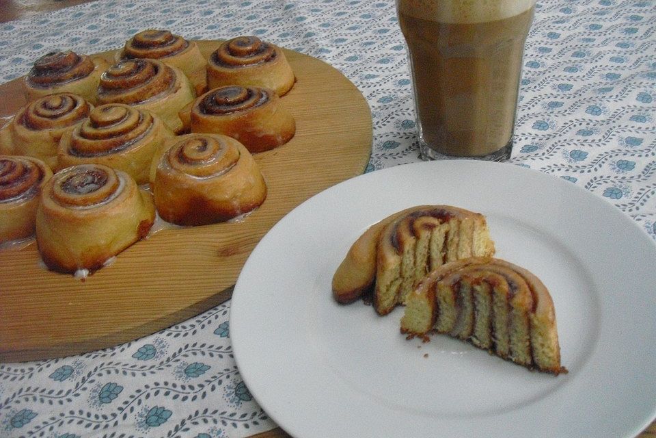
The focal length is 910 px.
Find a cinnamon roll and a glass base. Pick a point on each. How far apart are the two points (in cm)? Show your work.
Cinnamon roll: at (488, 311), depth ≈ 45.6 cm
Glass base: at (488, 157), depth ≈ 59.7 cm
Gap in the image plane ≈ 9.0 cm
Depth gap = 59.7 - 45.6 = 14.1 cm
Total distance = sqrt(gap in the image plane^2 + depth gap^2) = sqrt(9.0^2 + 14.1^2) = 16.7 cm
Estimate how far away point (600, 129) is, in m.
0.622
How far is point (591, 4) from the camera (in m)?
0.790
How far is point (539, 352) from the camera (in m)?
0.438
